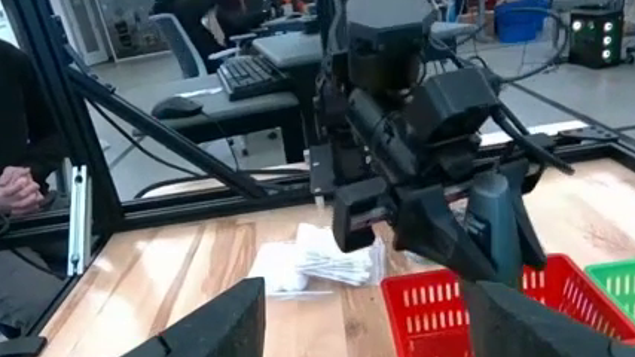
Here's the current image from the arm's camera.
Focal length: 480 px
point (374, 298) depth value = 0.463 m
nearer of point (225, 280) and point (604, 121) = point (225, 280)
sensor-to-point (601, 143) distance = 0.681 m
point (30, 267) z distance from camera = 0.846 m
